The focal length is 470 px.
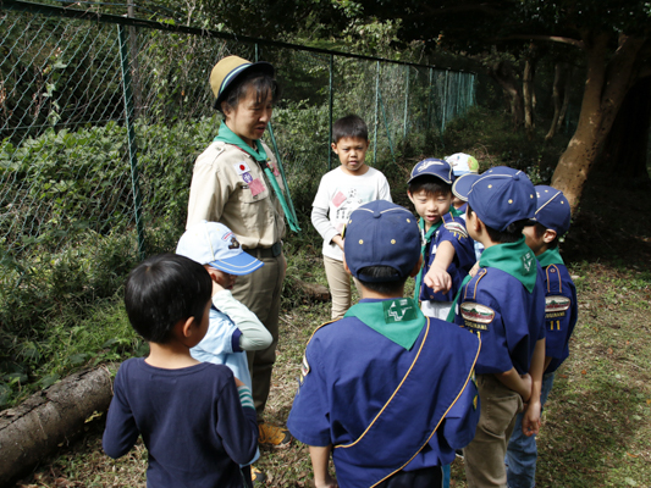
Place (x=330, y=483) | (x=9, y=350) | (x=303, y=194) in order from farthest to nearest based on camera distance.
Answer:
(x=303, y=194)
(x=9, y=350)
(x=330, y=483)

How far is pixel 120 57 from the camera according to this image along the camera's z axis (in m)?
3.41

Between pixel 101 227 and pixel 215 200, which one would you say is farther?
pixel 101 227

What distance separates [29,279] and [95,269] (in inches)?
18.0

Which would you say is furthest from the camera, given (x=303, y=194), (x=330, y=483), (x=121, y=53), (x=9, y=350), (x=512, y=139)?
(x=512, y=139)

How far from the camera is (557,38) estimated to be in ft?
20.8

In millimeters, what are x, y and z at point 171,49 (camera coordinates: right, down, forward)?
(-1316, -1665, 3981)

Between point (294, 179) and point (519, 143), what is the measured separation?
346 inches

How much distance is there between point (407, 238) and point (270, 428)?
1.89 m

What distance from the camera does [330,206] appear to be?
324cm

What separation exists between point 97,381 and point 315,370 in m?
1.92

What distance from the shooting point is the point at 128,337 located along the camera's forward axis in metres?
3.12

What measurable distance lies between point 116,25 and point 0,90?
3.08ft

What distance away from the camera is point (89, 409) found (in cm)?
258

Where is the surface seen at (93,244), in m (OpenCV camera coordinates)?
(-1.79, 0.00, 3.57)

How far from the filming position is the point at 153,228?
3.95 metres

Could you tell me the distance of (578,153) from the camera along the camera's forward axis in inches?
235

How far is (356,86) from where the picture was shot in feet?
28.5

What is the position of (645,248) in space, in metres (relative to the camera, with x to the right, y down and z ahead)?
(4.95, 0.07, 7.41)

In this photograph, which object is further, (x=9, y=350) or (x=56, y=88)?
(x=56, y=88)

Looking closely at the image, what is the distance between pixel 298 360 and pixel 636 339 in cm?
320

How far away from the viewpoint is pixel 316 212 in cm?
326

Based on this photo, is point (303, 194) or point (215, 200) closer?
point (215, 200)
